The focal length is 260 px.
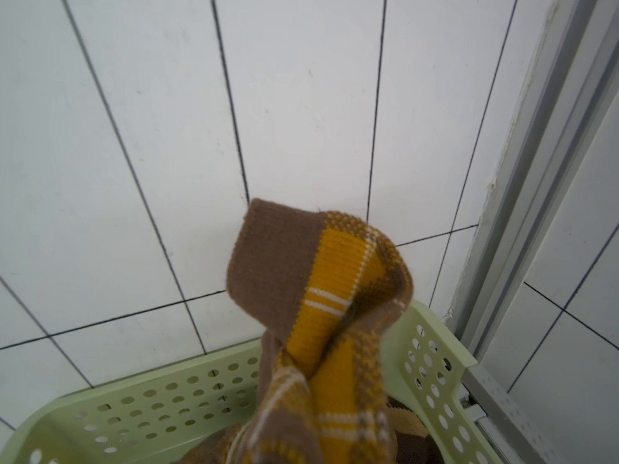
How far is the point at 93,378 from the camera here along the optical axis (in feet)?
0.58

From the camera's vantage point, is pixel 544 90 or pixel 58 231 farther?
pixel 544 90

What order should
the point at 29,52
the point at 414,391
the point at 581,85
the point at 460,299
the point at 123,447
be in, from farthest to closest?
the point at 460,299 > the point at 414,391 > the point at 123,447 > the point at 581,85 > the point at 29,52

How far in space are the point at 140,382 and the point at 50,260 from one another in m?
0.10

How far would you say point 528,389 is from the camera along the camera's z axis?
0.807ft

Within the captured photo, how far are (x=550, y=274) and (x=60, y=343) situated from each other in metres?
0.35

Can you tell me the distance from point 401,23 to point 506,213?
0.538ft

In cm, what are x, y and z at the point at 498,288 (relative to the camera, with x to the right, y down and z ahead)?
(17.2, 4.8, 24.3)

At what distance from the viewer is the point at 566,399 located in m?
0.22

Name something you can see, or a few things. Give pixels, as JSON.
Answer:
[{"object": "brown-and-yellow sock", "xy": [323, 301]}]

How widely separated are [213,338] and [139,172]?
0.12 meters

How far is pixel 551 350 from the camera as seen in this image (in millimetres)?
220

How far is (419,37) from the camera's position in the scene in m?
0.14

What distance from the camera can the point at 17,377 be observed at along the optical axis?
159mm

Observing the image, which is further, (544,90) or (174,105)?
(544,90)

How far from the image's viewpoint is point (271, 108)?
0.14 metres

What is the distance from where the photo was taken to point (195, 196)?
0.472ft

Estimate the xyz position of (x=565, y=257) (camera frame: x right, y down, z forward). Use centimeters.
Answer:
(18.9, 1.7, 19.8)
